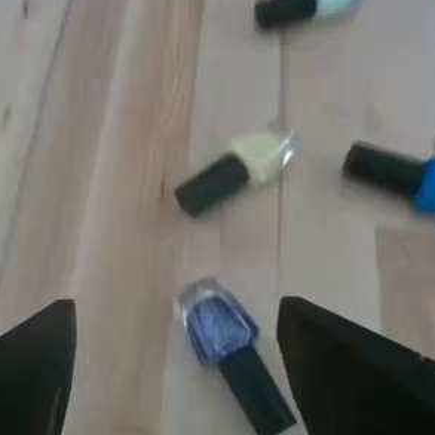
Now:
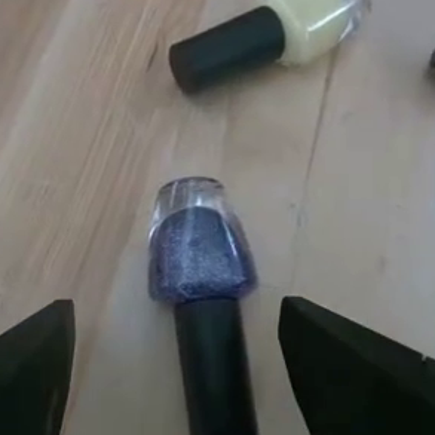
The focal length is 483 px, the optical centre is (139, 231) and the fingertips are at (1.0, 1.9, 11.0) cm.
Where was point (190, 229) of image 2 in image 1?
[209, 313]
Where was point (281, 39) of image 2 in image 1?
[245, 171]
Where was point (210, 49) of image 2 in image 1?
[202, 188]
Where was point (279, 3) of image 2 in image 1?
[239, 149]
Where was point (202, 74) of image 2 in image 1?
[199, 206]
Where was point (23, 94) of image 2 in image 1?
[79, 230]
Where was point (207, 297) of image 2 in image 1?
[236, 351]
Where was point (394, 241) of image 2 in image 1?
[340, 293]
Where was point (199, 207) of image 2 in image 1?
[214, 297]
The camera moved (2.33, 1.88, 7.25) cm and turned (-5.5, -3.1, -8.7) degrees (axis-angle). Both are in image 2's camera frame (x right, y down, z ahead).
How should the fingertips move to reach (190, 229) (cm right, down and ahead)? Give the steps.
Match in image 1: (209, 313)
Lens distortion: small
With the camera's turn undone = (209, 313) rotated by (5.5, 3.1, 8.7) degrees = (225, 278)
Disparity in y = 278 - 229 = 49 px
Pixels from centre = 278 - 231 = 47 px
Depth = (focal length * move down - pixels from centre * move ahead) / disparity = (483 * 1.88 - 47 * 7.25) / 49 = (908.04 - 340.75) / 49 = 567.29 / 49 = 11.6 cm
Right of the camera = (x - centre x) * depth / focal length = (190 - 139) * 11.6 / 483 = 1.2 cm
Down from the camera = (y - centre y) * depth / focal length = (229 - 231) * 11.6 / 483 = 0.0 cm
Offset = (right, down, depth) - fingertips = (1.2, 0.0, 11.6) - (1.0, 1.9, 11.0) = (0.2, -1.9, 0.6) cm
Between the fingers? maybe
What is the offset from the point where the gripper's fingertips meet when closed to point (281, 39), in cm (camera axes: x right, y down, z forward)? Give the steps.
Match in image 1: (245, 171)
Lens distortion: small
With the camera's turn undone = (245, 171) rotated by (5.5, 3.1, 8.7) degrees = (286, 142)
Disparity in y = 142 - 39 = 103 px
Pixels from centre = 142 - 231 = -89 px
Depth = (focal length * move down - pixels from centre * move ahead) / disparity = (483 * 1.88 - (-89) * 7.25) / 103 = (908.04 - (-645.25)) / 103 = 1553.29 / 103 = 15.1 cm
Right of the camera = (x - centre x) * depth / focal length = (281 - 139) * 15.1 / 483 = 4.4 cm
Down from the camera = (y - centre y) * depth / focal length = (39 - 231) * 15.1 / 483 = -6.0 cm
Offset = (right, down, depth) - fingertips = (4.4, -6.0, 15.1) - (1.0, 1.9, 11.0) = (3.4, -7.9, 4.1) cm
Between the fingers? no
